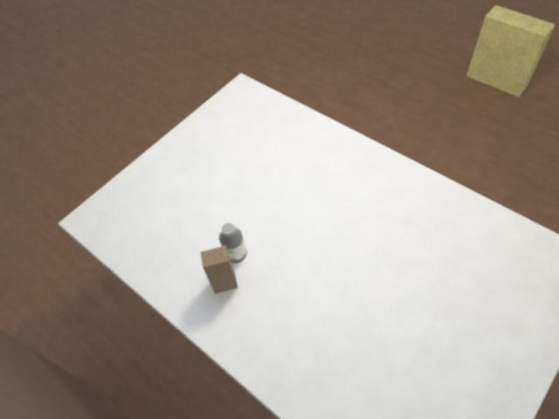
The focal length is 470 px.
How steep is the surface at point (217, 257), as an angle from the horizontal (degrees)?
Roughly 0°.
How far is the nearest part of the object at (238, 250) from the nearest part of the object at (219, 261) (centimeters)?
Roughly 2.7 cm.
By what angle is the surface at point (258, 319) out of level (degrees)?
Roughly 0°.
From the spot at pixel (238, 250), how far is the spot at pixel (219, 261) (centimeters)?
Roughly 10.7 cm.
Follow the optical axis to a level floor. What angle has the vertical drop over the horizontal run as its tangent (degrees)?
Roughly 55°.
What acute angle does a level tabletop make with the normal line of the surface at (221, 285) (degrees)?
Roughly 0°.
